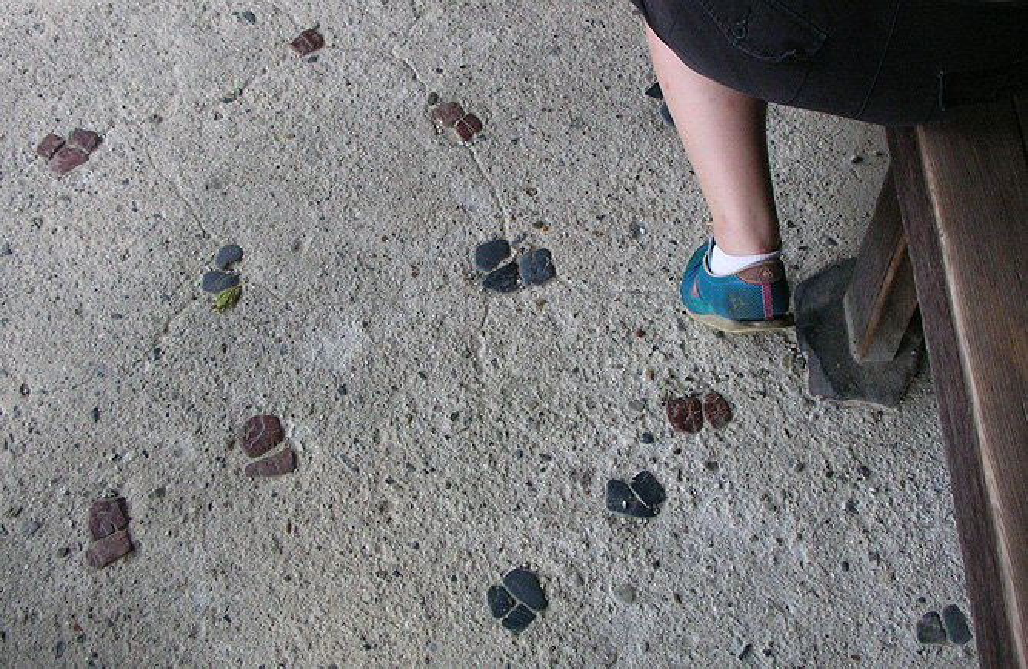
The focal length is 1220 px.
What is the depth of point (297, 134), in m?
1.978
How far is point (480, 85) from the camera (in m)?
2.010
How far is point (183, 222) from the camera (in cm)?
190.3
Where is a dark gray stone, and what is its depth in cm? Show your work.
Position in the image: (836, 345)
Edges: (799, 285), (896, 405)
Size in pixels = √((896 − 799)² + (405 − 285)²) = 154 px
Actual size ≈ 21.5 cm
Depth = focal length × actual size ÷ size in pixels = 1220 × 21.5 ÷ 154 = 170.3 cm
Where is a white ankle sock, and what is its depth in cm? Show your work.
Position in the image: (736, 260)
Edges: (711, 265), (781, 256)
Size in pixels = √((781 − 711)² + (265 − 256)²) = 71 px
Actual size ≈ 9.3 cm
Depth = focal length × actual size ÷ size in pixels = 1220 × 9.3 ÷ 71 = 159.8 cm
